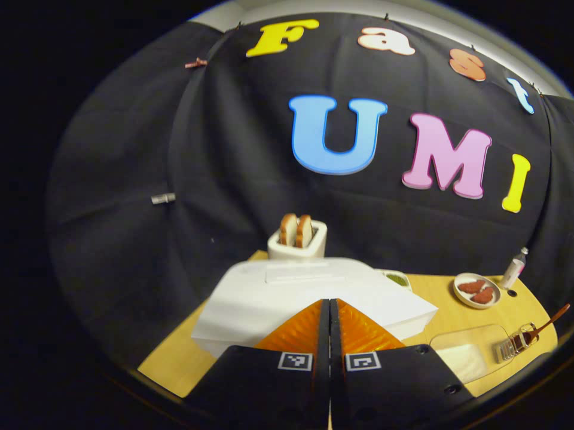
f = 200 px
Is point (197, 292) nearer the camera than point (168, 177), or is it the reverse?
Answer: point (168, 177)
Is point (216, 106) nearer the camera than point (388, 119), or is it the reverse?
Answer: point (388, 119)
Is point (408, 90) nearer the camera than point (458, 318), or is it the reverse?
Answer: point (458, 318)
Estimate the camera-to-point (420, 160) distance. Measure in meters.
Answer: Around 0.459 m.
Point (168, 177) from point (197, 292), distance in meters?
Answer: About 0.574 m.
